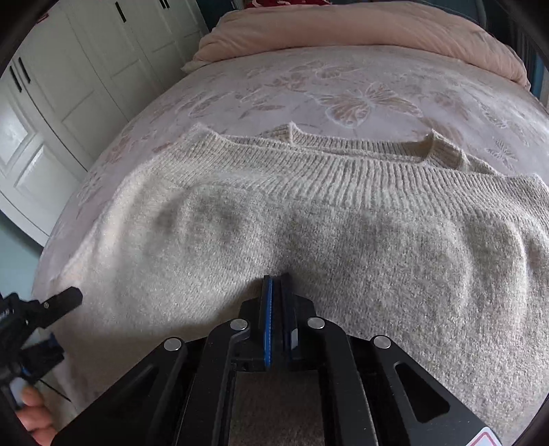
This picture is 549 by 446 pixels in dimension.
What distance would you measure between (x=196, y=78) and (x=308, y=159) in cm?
65.7

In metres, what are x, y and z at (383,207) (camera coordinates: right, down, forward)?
(0.065, -0.014, 0.115)

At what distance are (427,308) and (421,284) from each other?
13mm

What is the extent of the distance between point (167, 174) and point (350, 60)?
47.0 centimetres

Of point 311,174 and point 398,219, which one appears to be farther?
point 311,174

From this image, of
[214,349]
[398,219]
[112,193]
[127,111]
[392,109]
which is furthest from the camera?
[127,111]

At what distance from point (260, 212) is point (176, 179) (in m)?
0.10

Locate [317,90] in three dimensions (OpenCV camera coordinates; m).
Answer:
(0.066, -0.216, 0.271)

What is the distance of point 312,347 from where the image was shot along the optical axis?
0.228 feet

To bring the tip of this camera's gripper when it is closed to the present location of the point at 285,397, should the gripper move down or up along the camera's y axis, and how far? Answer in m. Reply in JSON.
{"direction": "down", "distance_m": 0.040}

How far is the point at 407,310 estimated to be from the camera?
0.08 m

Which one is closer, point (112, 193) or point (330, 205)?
point (330, 205)

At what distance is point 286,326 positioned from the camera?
7.7cm

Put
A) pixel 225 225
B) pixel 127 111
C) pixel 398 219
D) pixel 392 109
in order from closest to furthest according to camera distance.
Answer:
pixel 398 219, pixel 225 225, pixel 392 109, pixel 127 111

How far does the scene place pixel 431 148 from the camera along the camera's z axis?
137mm

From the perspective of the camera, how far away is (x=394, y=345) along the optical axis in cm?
6.0

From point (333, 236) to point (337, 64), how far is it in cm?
44.2

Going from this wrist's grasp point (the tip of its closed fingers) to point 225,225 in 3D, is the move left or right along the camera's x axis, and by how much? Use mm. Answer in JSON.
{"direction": "left", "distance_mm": 32}

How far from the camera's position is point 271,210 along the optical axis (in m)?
0.13

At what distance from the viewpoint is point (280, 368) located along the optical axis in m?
0.08

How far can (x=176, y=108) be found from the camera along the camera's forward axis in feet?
1.26

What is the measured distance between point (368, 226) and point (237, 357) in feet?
0.30

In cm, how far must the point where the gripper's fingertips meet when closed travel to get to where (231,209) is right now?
5.9

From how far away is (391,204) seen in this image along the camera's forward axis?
0.12m

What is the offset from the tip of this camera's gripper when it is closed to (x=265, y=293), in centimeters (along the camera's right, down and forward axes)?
(-0.5, -0.8, -3.3)

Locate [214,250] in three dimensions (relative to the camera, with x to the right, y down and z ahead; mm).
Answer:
(-36, 12, 126)

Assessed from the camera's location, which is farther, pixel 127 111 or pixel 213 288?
pixel 127 111
